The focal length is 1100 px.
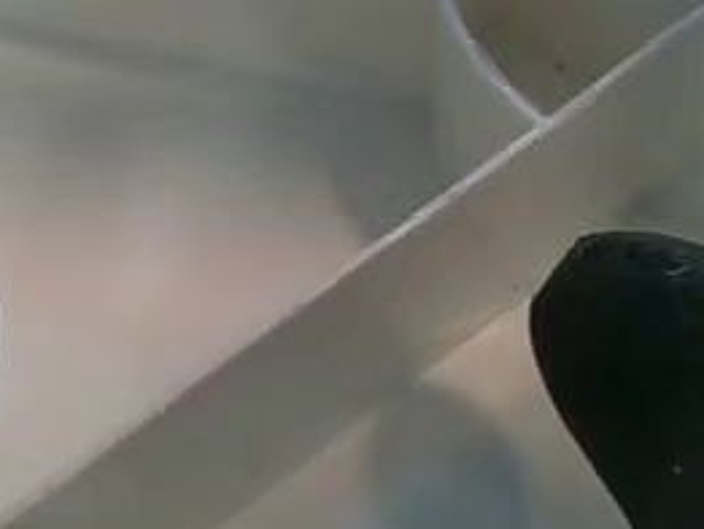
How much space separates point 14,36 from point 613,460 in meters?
0.10

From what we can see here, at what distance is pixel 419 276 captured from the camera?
11.1 centimetres

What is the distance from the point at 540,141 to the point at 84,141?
6.4 cm

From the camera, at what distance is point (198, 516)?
114mm

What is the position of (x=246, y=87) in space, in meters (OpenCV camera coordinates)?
(-0.014, -0.023, 0.144)

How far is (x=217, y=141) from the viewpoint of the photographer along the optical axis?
140 millimetres

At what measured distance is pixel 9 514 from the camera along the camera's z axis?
0.10 m

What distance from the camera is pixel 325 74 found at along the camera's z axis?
0.14 m

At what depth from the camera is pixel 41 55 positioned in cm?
15.2

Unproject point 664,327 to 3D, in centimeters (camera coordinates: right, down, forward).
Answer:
(2.2, 0.4, 8.5)

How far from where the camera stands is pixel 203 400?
11.0 cm

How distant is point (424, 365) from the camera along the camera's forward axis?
11.9 centimetres

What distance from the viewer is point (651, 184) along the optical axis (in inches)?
4.84

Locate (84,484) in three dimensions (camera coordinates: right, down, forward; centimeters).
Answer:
(-2.5, 2.0, 10.3)
